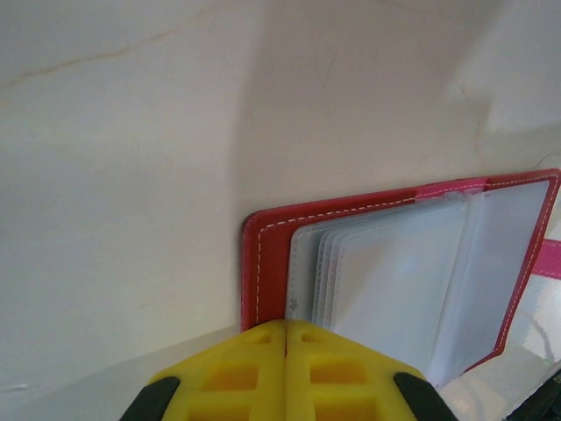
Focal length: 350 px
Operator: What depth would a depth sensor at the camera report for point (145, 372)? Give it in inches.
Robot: 3.1 inches
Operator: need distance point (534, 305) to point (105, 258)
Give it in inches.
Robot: 10.3 inches
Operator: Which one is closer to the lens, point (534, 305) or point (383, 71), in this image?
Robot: Point (383, 71)
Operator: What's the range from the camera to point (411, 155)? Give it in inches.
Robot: 4.1 inches
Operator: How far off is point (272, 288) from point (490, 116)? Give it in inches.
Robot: 3.9 inches
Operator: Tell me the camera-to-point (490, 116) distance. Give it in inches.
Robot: 4.7 inches
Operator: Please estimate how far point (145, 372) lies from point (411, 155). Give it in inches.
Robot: 3.7 inches
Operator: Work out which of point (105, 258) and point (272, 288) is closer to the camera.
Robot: Point (105, 258)
